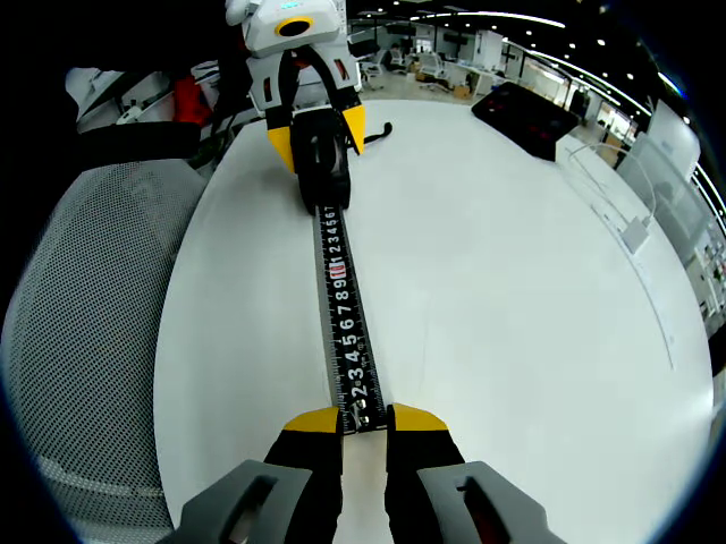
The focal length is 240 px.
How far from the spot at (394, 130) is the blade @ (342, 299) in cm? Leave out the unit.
30.6

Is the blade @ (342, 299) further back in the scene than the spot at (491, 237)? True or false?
false

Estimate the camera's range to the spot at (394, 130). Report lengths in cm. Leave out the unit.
31.6

